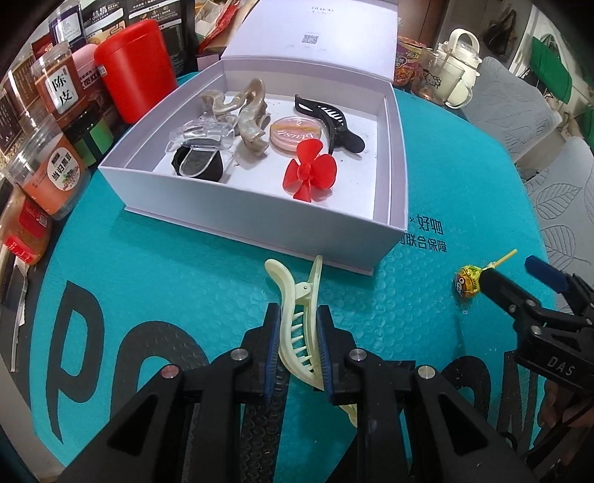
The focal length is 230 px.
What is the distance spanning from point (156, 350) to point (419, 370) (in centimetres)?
15.2

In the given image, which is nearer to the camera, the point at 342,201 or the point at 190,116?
the point at 342,201

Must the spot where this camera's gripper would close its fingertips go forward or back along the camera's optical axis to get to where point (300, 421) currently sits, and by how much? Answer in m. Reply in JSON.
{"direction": "back", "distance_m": 0.019}

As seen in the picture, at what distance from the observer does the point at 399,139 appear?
15.0cm

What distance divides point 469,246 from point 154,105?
42.3cm

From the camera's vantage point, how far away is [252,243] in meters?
0.159

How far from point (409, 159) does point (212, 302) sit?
23.8cm

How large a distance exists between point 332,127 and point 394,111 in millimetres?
65

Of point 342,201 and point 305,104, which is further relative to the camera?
point 305,104

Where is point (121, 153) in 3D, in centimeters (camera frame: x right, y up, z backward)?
(-14.7, 8.2, -13.7)

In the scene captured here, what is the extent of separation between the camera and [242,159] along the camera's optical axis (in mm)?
194

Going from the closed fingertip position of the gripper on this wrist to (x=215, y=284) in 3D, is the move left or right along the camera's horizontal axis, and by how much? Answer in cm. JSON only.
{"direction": "left", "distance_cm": 5.4}

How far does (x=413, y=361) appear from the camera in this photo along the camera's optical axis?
0.130 m

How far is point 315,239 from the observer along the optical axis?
13.5cm

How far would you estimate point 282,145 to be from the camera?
19.4 centimetres

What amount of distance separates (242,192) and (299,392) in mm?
120

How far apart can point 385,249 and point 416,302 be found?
0.059 meters

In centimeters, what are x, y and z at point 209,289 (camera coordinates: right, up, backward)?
(-5.8, -2.6, -14.5)

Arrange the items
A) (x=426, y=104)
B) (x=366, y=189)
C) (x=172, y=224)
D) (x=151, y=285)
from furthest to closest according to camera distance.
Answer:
(x=426, y=104)
(x=366, y=189)
(x=172, y=224)
(x=151, y=285)

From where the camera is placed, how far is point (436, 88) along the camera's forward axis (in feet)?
0.881

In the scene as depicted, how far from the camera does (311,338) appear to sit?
0.373 feet

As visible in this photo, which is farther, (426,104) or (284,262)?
(426,104)

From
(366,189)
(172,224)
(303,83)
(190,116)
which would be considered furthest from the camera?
(303,83)

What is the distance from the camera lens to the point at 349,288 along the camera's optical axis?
0.151 m

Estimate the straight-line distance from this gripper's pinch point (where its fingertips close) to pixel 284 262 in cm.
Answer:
3.8

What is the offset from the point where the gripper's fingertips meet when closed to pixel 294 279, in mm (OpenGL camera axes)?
(0, 16, -21)

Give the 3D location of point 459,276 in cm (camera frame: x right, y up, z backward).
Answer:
(13.0, -2.0, -14.6)
